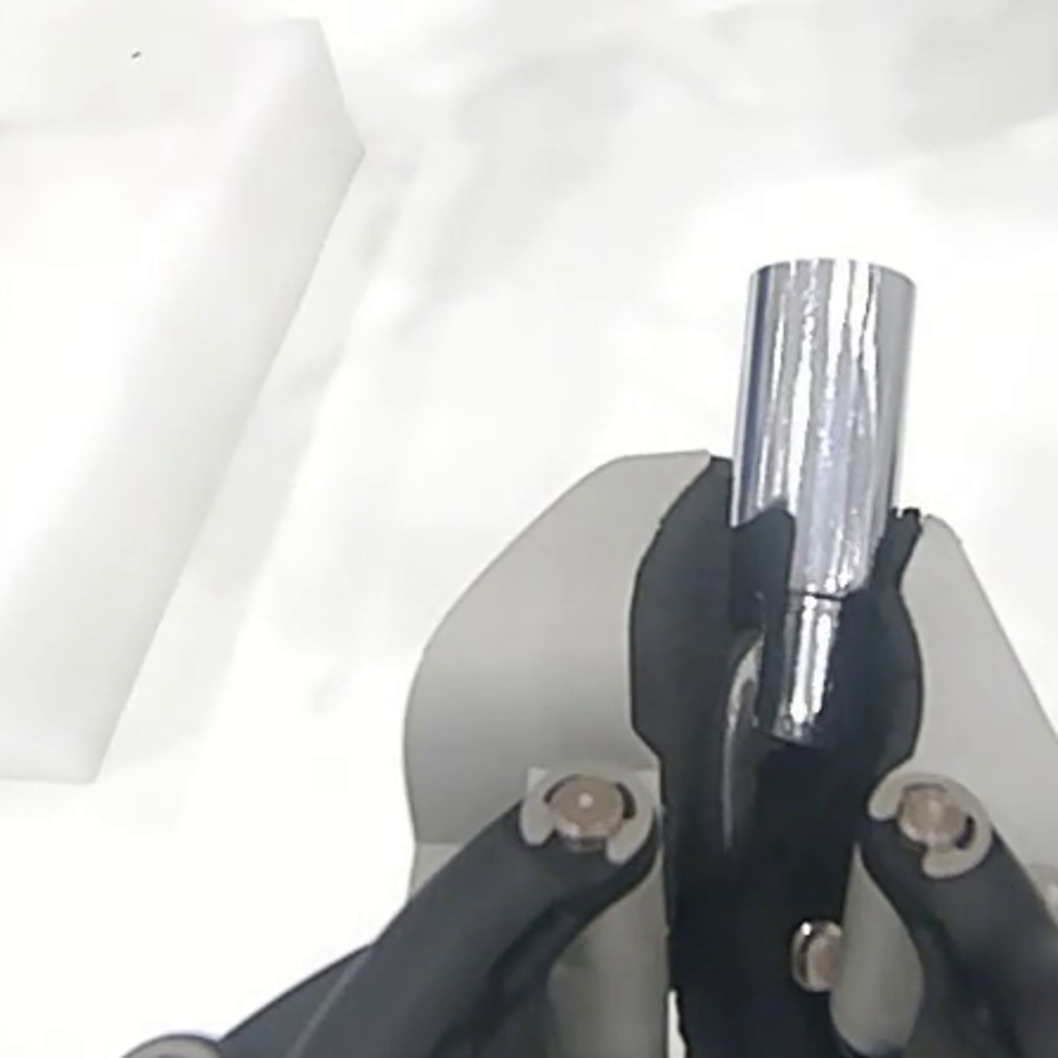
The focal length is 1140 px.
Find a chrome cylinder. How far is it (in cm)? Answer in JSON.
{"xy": [822, 332], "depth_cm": 12.5}
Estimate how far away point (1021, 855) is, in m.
0.10
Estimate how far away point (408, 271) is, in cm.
36.1
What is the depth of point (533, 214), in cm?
37.5
